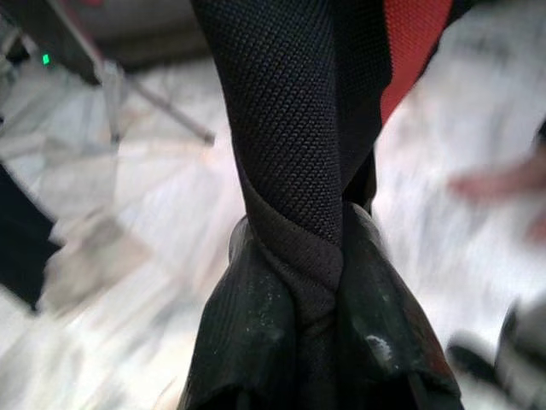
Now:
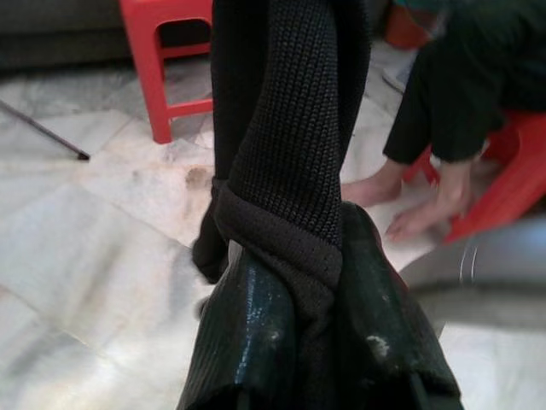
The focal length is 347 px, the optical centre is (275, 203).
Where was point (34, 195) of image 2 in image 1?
[170, 173]
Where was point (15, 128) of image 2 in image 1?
[155, 114]
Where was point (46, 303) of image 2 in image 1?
[180, 268]
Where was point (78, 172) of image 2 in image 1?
[205, 153]
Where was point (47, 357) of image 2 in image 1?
[181, 314]
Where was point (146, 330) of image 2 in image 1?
hidden
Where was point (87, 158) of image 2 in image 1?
[212, 140]
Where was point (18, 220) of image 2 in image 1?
[158, 195]
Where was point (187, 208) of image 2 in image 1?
hidden
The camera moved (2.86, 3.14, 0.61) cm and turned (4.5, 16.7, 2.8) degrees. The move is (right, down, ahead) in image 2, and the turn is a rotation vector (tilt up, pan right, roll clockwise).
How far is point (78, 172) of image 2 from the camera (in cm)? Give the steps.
Same point in image 1: (205, 153)
Lens distortion: small
Without the rotation = (205, 153) rotated by (-4.5, -16.7, -2.8) degrees = (89, 183)
Disparity in x = 89 − 78 = 11 px
Pixels from centre = 89 − 275 = -186 px
Depth = (focal length × move right − pixels from centre × move ahead) ÷ disparity = (347 × 2.86 − (-186) × 0.61) ÷ 11 = (992.42 − (-113.46)) ÷ 11 = 1105.88 ÷ 11 = 100.5 cm
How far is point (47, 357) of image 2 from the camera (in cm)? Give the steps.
Same point in image 1: (181, 314)
Lens distortion: small
Without the rotation = (181, 314) rotated by (-4.5, -16.7, -2.8) degrees = (62, 371)
Disparity in x = 62 − 47 = 15 px
Pixels from centre = 62 − 275 = -213 px
Depth = (focal length × move right − pixels from centre × move ahead) ÷ disparity = (347 × 2.86 − (-213) × 0.61) ÷ 15 = (992.42 − (-129.93)) ÷ 15 = 1122.35 ÷ 15 = 74.8 cm
